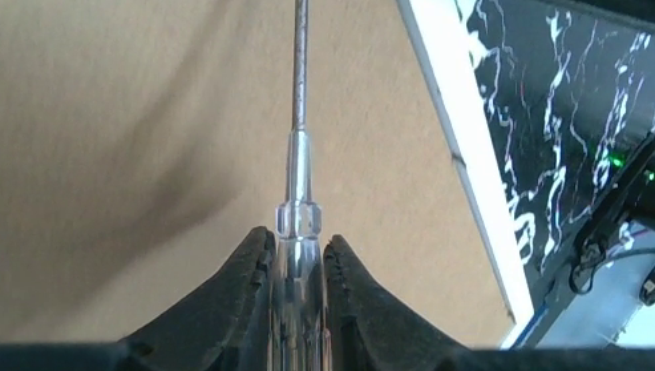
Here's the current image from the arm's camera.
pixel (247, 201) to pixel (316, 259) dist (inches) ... 1.9
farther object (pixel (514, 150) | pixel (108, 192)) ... pixel (514, 150)
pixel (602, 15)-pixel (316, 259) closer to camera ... pixel (316, 259)
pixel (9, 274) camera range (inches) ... 4.9
